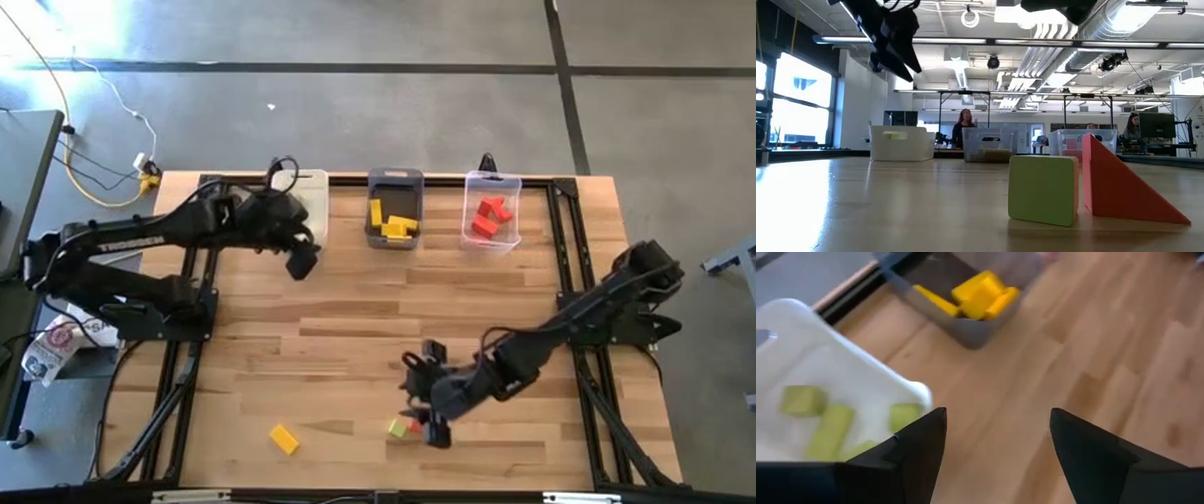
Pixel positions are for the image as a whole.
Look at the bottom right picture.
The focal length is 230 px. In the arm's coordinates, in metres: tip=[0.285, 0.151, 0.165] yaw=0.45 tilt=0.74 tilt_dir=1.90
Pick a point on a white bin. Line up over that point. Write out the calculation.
White bin: pixel (840, 372)
Spot straight below the gripper: (975, 451)
Error right in the image ~ -0.170 m
Error up in the image ~ 0.093 m
Image right, in the arm's axes = (cos(yaw), sin(yaw)) = (cos(0.45), sin(0.45)) = (0.900, 0.435)
Image up, in the arm's axes = (-sin(yaw), cos(yaw)) = (-0.435, 0.900)
Move = error right * image right + error up * image up = -0.170 * (0.900, 0.435) + 0.093 * (-0.435, 0.900) = (-0.193, 0.010) m
Goal = tip + move = (0.285, 0.151) + (-0.193, 0.010) = (0.092, 0.161) m
Distance to move = sqrt((-0.193)**2 + 0.010**2) = 0.193 m
Lined up before the move (within 0.02 m)? 0.193 >= 0.02, so no
